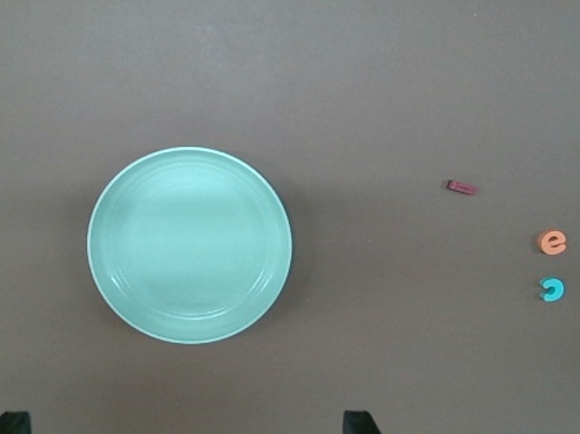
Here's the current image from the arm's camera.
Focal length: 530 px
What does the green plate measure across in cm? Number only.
19.5
